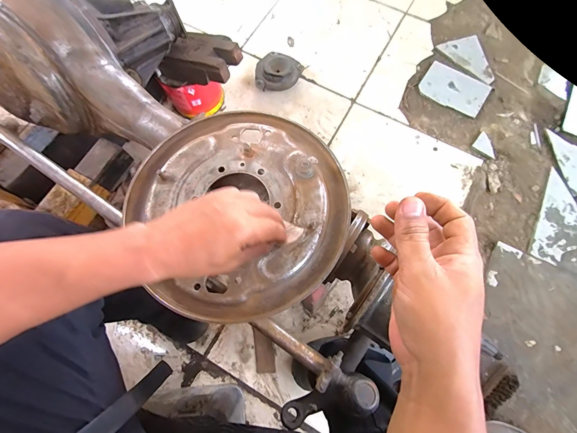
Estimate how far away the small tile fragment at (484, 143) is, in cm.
83.6
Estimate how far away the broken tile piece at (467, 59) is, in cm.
92.0
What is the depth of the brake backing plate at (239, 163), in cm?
40.7
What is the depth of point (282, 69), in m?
0.865
